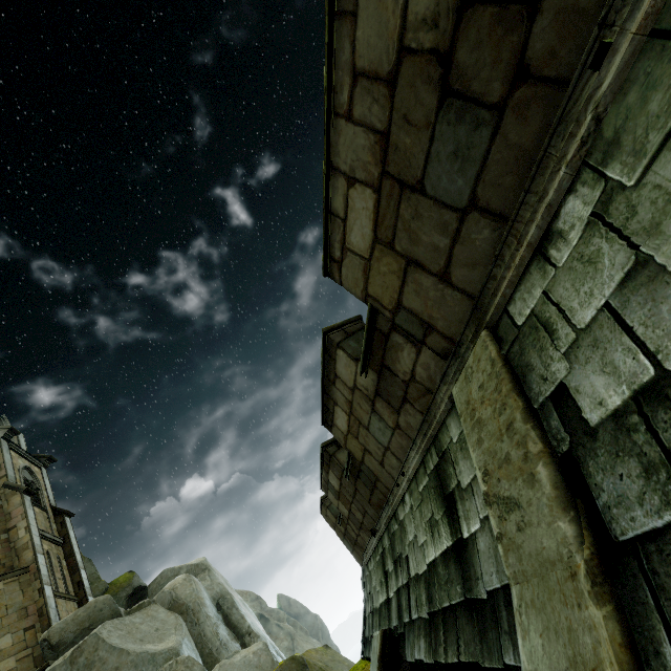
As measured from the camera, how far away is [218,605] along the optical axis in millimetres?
19594

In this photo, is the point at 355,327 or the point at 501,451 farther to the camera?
the point at 355,327

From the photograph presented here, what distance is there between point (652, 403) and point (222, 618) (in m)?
25.1

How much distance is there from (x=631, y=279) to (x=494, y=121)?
1205mm

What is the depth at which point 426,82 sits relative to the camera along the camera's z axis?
2105mm

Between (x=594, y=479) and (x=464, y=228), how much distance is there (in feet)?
5.47

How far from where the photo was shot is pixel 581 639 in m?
1.37

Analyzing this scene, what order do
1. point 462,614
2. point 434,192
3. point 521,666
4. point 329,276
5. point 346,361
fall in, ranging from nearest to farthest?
point 521,666
point 434,192
point 462,614
point 329,276
point 346,361

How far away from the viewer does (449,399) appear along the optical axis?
9.81 feet

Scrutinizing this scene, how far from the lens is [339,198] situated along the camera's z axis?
127 inches

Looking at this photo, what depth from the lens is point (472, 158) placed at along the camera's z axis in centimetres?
211

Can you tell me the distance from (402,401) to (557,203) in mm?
2800

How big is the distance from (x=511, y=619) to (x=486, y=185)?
2.65 metres

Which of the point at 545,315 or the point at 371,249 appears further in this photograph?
the point at 371,249

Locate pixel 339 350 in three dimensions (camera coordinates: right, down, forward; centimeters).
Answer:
(5, 21, 470)

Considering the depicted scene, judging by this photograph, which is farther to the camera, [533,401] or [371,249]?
[371,249]

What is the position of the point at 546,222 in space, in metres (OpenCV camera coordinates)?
(1.10, -0.58, 1.74)

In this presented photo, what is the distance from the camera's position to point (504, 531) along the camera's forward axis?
2033 mm

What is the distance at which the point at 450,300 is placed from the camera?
2.76m

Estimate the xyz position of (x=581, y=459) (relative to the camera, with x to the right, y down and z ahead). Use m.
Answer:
(1.14, 0.58, 1.55)

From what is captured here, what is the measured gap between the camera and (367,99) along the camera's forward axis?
2486 millimetres

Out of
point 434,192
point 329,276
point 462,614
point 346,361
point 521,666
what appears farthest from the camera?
point 346,361

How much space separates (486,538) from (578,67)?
2.80 m
